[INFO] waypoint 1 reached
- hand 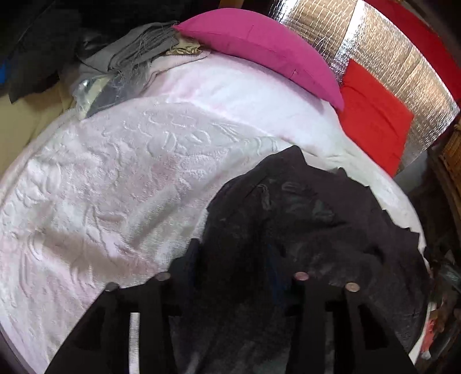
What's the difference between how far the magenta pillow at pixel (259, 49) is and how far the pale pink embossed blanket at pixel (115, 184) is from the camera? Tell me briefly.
Roughly 0.101 meters.
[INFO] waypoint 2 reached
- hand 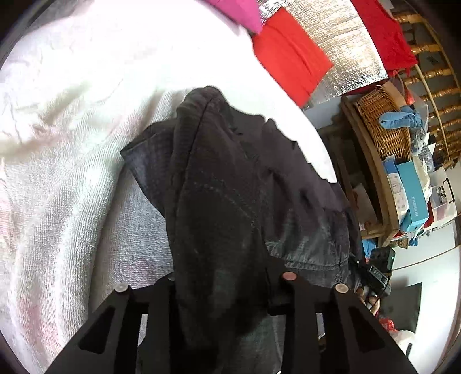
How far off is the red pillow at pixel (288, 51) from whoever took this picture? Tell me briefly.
That's 0.491 meters.
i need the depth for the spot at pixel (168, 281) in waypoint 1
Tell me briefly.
0.071 meters, roughly.
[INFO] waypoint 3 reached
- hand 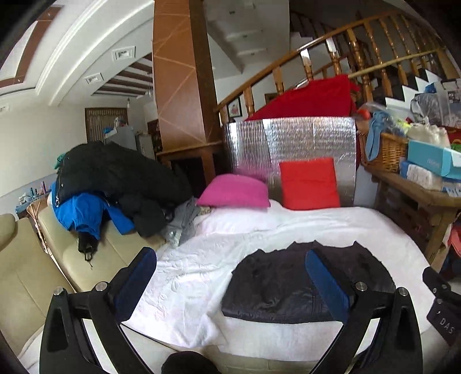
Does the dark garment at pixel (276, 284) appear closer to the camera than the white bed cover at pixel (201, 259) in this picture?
yep
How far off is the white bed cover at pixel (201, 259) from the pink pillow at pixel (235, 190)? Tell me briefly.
The distance is about 0.392 meters.
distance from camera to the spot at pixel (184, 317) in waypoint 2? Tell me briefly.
Its depth is about 0.061 meters.
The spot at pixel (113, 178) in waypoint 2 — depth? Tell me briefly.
About 0.104 meters.
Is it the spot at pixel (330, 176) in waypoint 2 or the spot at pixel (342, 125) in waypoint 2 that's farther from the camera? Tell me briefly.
the spot at pixel (342, 125) in waypoint 2
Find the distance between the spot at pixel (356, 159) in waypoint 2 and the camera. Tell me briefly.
0.921 meters, roughly.
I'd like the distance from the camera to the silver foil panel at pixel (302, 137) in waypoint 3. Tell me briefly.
It's about 1.069 meters away.
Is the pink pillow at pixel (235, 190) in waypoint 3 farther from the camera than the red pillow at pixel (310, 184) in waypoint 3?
nope
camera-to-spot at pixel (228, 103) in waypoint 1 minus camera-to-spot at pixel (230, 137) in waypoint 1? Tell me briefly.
By about 0.052 meters.
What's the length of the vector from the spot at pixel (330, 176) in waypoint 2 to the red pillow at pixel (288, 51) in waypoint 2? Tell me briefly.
That's roughly 0.525 meters.
